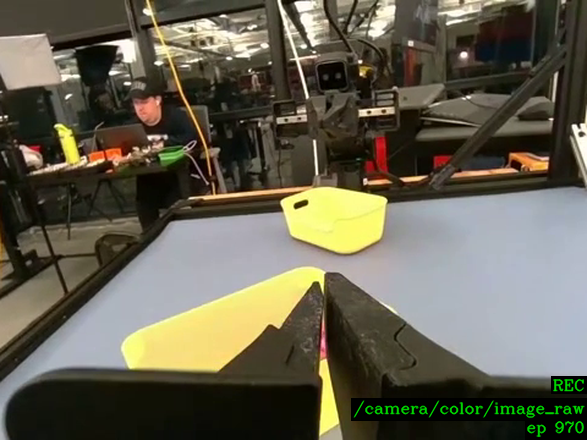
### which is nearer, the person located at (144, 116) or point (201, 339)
Point (201, 339)

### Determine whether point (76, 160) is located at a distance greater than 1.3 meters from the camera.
Yes

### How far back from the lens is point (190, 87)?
About 3.50 meters

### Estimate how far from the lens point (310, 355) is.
About 0.06 meters

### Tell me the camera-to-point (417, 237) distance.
About 0.58 meters

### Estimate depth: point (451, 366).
About 0.06 meters

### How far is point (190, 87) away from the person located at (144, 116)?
About 1.16 meters

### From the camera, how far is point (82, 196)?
About 3.48 meters

